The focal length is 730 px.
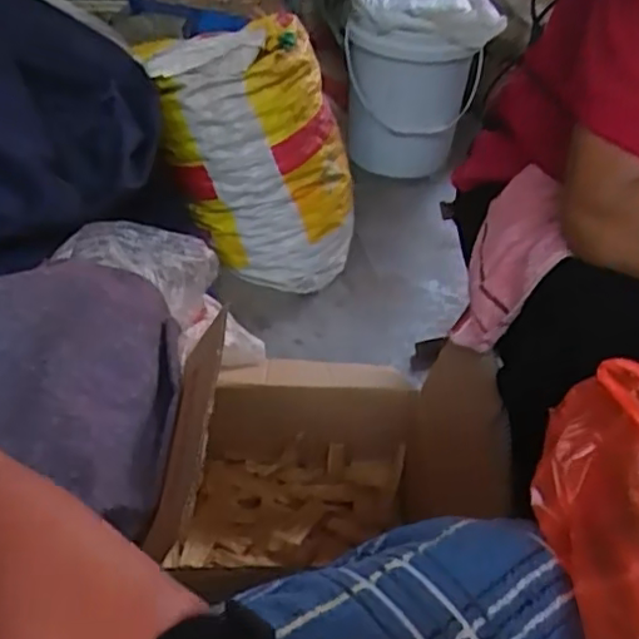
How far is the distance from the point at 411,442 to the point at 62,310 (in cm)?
43.2

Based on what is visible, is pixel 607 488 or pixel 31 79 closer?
pixel 607 488

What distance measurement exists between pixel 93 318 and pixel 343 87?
1.115m

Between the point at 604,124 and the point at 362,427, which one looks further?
the point at 362,427

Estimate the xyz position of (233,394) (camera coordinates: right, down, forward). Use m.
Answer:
(-0.102, 0.088, 0.867)

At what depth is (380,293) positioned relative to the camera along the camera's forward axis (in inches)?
50.15

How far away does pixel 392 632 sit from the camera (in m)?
0.365

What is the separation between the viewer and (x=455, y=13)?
1.417 meters

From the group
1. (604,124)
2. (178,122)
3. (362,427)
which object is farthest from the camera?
(178,122)

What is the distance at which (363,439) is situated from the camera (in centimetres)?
91.4

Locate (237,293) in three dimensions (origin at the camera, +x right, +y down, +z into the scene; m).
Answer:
(-0.144, -0.045, 1.282)

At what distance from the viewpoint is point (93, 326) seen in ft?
2.530

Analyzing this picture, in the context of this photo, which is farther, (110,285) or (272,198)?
(272,198)

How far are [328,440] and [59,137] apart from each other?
0.527 meters

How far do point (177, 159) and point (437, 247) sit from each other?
0.523m

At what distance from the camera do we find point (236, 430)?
89.5cm

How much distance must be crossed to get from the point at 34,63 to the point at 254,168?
1.178ft

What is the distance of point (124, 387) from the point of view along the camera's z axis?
73.4cm

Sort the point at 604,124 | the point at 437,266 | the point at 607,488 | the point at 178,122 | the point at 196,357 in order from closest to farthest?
1. the point at 607,488
2. the point at 604,124
3. the point at 196,357
4. the point at 178,122
5. the point at 437,266

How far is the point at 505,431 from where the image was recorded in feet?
2.162

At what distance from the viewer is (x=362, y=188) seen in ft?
5.175

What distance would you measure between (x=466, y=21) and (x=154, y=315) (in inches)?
37.23

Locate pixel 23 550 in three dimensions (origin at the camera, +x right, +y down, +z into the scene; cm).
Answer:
(-10.5, 8.2, 25.8)
